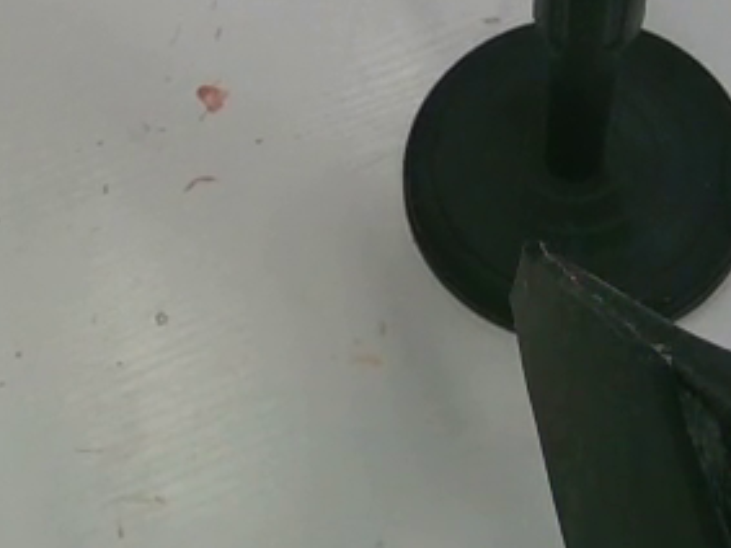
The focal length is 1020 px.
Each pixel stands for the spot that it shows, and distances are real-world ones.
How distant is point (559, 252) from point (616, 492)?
0.698 feet

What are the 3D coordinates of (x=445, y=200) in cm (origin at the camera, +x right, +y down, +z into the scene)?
(2.6, -2.4, 33.5)

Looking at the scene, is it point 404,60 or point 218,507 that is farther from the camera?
point 404,60

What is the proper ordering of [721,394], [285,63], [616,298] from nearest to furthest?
[721,394]
[616,298]
[285,63]

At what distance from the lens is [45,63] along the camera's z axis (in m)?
0.396

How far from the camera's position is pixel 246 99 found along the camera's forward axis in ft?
1.227

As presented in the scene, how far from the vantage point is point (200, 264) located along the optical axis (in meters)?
0.357

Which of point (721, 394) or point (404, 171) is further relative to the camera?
point (404, 171)

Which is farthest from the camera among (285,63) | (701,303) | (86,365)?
(285,63)

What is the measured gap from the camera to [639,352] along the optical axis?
0.107 metres

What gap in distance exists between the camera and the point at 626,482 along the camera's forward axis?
0.364ft

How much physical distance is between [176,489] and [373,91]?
153 mm

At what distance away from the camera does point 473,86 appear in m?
0.345

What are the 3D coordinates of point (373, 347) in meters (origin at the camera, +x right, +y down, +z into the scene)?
(0.002, 0.023, 0.337)

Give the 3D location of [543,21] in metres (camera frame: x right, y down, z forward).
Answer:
(0.042, -0.059, 0.237)

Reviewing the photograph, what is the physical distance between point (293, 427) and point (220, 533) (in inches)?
1.56

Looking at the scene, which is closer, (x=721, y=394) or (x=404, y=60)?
(x=721, y=394)

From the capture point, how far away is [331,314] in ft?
1.125

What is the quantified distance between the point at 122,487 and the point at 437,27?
0.640ft

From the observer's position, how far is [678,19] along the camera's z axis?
354 mm

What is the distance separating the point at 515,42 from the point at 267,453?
0.527ft

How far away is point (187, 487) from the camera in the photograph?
33.4cm
